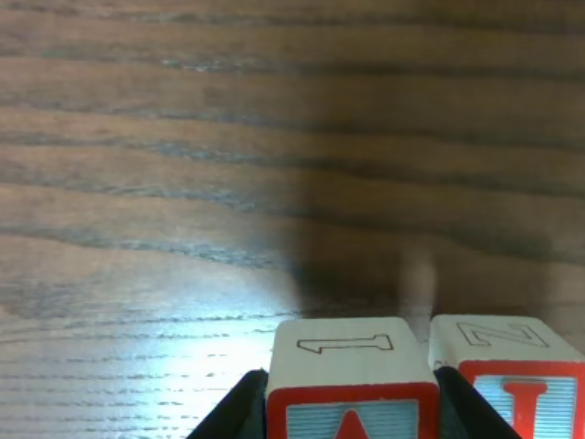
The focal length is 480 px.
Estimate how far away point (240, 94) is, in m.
0.12
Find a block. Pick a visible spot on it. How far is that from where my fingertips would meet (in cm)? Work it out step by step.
Where the fingertips would meet: at (344, 407), depth ≈ 9.5 cm
Block: at (351, 383), depth ≈ 7.8 cm
Ahead = object depth − fingertip depth = 7.8 − 9.5 = -1.7 cm
Right of the fingertips ≈ 0.1 cm
Down from the fingertips ≈ -1.0 cm
Total distance = √(ahead² + right² + down²) = √((-1.7)² + 0.1² + (-1.0)²) = 2.0 cm
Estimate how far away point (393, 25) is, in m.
0.12
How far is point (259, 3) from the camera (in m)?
0.12
